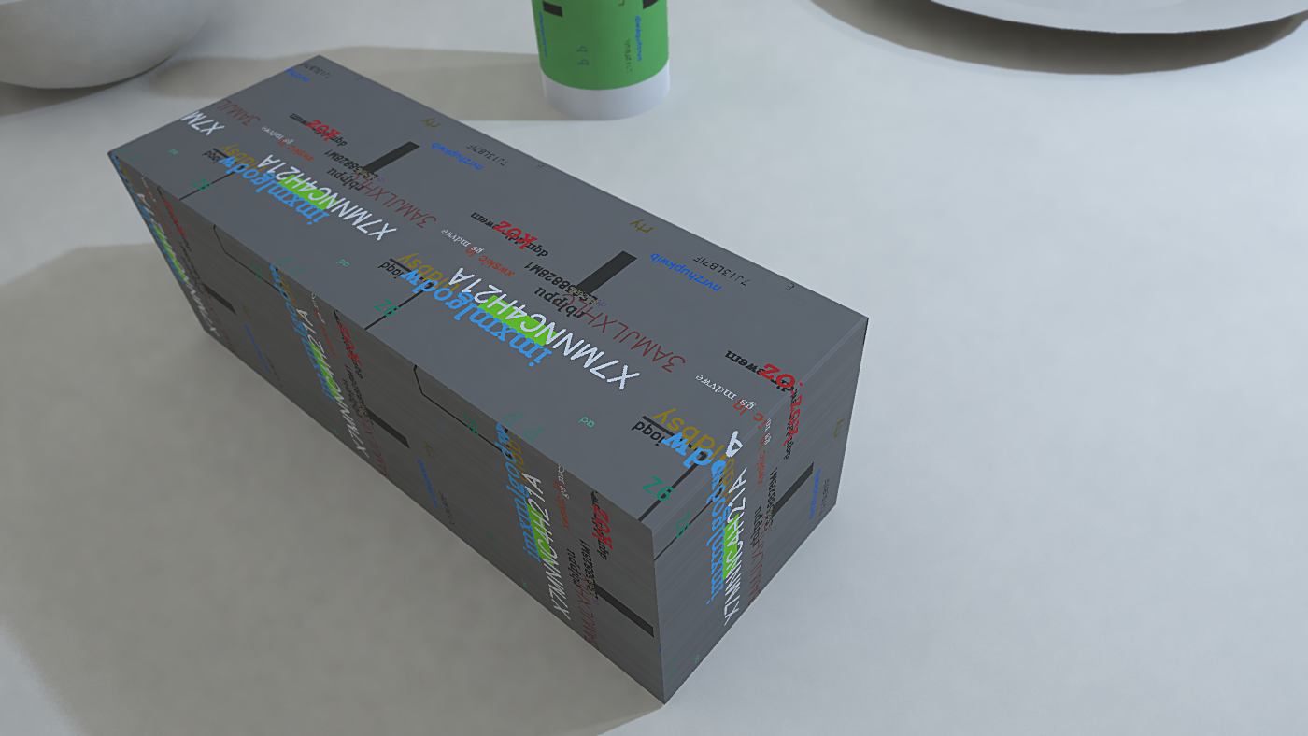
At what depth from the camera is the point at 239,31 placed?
18.76 inches

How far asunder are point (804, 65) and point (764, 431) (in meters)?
0.294

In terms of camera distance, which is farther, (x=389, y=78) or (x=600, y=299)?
(x=389, y=78)

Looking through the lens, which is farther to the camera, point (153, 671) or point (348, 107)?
point (348, 107)

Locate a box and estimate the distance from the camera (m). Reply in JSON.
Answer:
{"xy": [514, 350], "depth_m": 0.195}

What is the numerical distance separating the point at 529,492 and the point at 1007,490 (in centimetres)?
14.0

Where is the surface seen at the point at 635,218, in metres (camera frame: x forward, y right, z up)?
(0.227, -0.005, 0.038)

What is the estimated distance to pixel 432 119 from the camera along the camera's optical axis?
0.265 m

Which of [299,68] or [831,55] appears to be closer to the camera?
[299,68]

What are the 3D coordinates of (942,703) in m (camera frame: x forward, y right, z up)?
(0.210, 0.067, -0.079)

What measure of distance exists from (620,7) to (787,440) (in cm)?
23.8

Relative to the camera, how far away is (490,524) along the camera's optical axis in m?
0.221

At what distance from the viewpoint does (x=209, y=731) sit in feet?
0.698

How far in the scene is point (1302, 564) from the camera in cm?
23.2

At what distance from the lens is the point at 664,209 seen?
35.0 cm

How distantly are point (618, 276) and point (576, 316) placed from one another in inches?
0.64

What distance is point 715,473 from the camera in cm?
17.1

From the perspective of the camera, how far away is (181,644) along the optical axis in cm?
22.9
